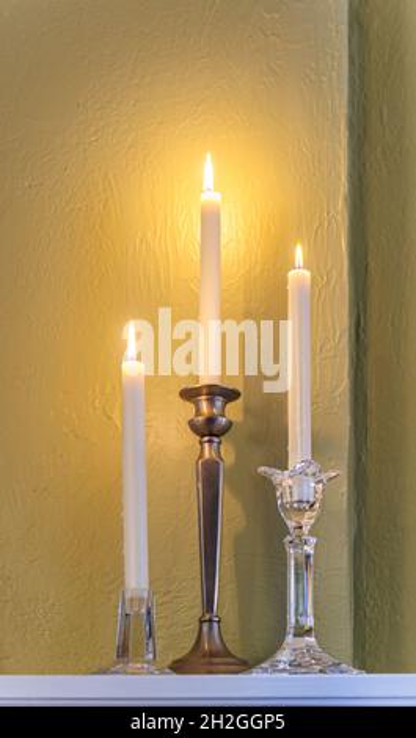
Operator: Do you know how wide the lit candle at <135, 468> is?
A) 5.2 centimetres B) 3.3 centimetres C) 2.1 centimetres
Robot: C) 2.1 centimetres
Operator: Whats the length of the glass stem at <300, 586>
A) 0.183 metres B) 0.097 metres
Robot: B) 0.097 metres
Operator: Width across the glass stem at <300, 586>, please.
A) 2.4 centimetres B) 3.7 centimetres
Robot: A) 2.4 centimetres
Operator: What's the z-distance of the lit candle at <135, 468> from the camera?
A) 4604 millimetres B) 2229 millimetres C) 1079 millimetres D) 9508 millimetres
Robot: B) 2229 millimetres
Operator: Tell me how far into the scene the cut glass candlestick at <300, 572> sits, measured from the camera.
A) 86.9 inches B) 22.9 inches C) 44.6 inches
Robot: A) 86.9 inches
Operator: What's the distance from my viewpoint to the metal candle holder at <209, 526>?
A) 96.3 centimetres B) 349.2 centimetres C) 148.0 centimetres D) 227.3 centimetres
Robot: D) 227.3 centimetres
